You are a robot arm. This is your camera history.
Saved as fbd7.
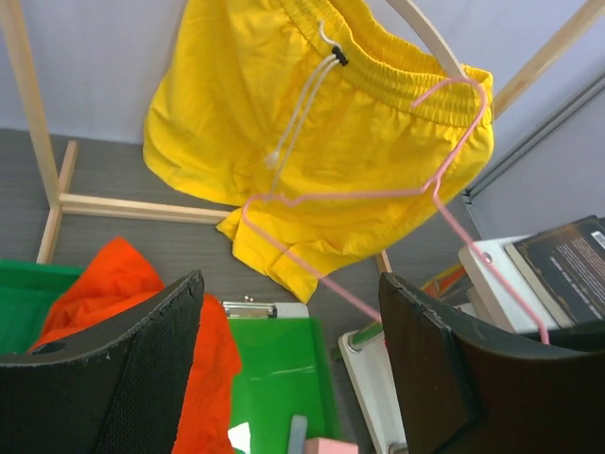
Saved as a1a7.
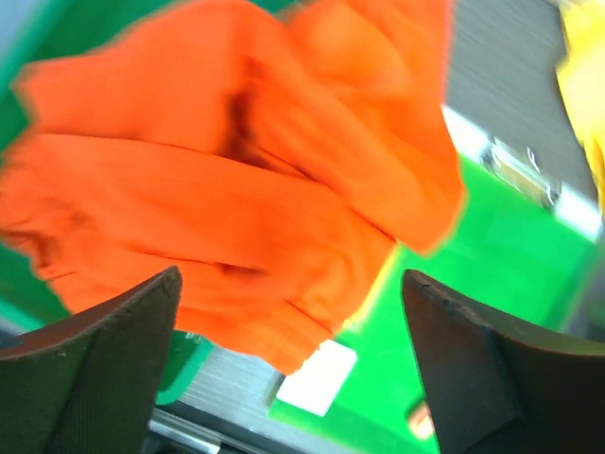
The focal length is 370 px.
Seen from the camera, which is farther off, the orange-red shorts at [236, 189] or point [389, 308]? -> point [389, 308]
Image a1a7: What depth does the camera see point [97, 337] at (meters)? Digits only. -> 0.086
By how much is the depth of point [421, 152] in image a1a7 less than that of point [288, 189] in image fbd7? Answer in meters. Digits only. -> 0.305
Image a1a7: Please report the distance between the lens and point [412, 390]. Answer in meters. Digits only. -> 0.379
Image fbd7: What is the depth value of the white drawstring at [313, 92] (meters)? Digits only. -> 0.455
